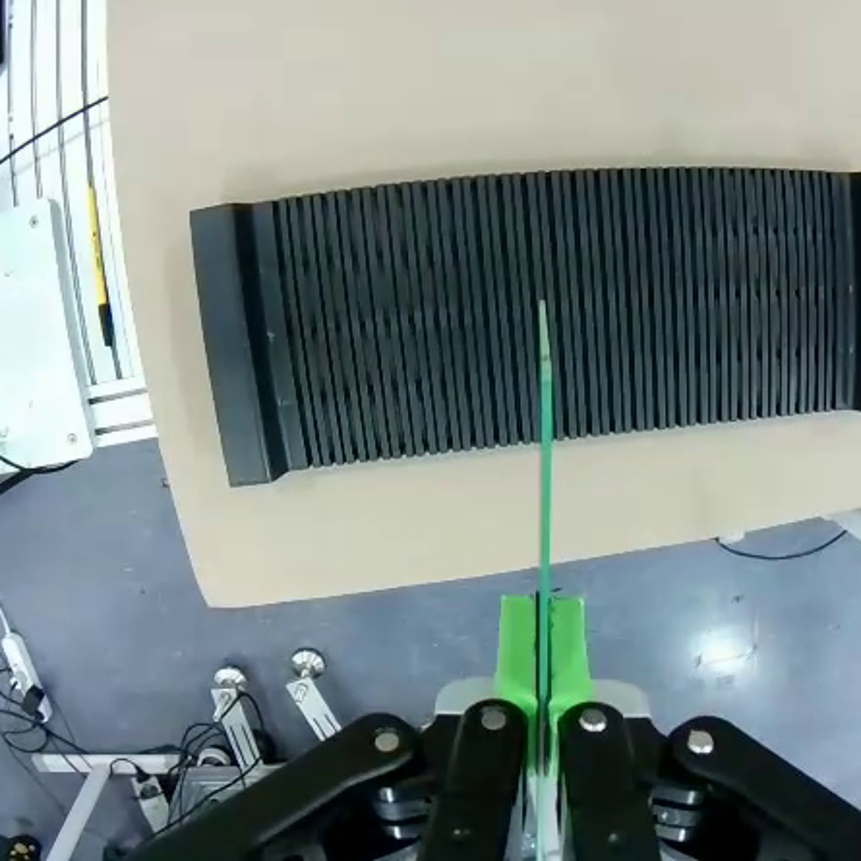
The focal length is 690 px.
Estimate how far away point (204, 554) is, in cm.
47.7
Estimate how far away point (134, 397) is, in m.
0.563
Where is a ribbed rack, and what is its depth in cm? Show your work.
Position in the image: (397, 337)
Edge pixels: (539, 172), (570, 437)
Size in pixels = √((570 − 539)² + (437 − 172)²) = 267 px
Real size ≈ 17.7 cm
Distance from the camera = focal length × real size / size in pixels = 690 × 17.7 / 267 = 45.7 cm
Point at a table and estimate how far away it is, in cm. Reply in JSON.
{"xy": [494, 84], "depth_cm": 41.8}
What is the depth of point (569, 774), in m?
0.090
